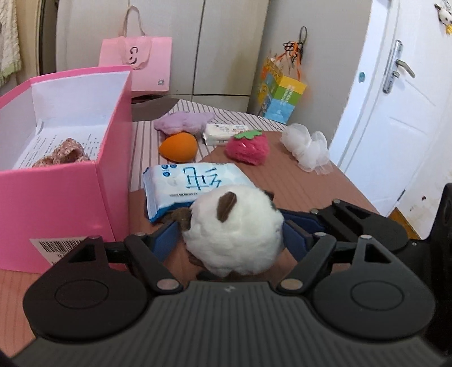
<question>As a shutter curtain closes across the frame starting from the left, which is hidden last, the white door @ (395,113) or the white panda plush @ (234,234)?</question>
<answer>the white door</answer>
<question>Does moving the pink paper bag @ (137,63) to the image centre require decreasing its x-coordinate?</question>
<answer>no</answer>
